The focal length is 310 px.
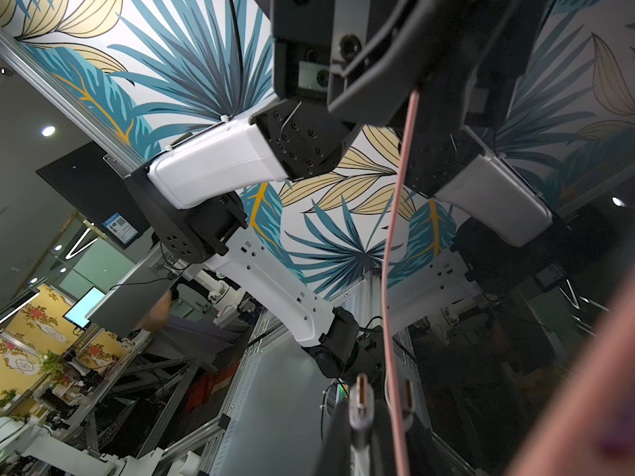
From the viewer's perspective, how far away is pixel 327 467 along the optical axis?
6.8 cm

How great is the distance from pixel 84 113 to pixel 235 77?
13.44 inches

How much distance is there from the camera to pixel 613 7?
0.473 meters

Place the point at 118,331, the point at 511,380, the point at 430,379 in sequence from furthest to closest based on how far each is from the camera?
the point at 118,331 > the point at 430,379 > the point at 511,380

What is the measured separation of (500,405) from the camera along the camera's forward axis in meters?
0.350

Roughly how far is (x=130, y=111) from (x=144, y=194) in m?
0.449

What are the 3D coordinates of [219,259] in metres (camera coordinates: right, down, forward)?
(-0.122, 0.025, 0.418)

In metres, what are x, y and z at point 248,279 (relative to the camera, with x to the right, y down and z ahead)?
(-0.089, 0.052, 0.432)

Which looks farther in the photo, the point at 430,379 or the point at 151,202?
the point at 430,379

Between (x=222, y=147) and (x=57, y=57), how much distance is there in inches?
24.21

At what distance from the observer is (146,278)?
0.935 metres

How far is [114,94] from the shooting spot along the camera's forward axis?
711mm

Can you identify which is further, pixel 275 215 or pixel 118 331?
pixel 118 331

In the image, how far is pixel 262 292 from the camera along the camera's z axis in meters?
0.440

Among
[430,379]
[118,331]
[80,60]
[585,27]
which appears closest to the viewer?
[430,379]

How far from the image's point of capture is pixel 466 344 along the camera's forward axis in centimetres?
43.9

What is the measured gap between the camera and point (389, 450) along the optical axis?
71 millimetres

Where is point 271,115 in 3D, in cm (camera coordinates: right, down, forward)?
(-3.9, -10.2, 28.6)

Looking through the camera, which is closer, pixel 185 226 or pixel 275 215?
pixel 185 226

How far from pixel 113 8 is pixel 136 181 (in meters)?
0.455

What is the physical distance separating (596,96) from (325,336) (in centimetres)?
65.8

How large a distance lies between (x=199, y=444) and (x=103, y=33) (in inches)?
35.25

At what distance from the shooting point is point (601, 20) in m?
0.485
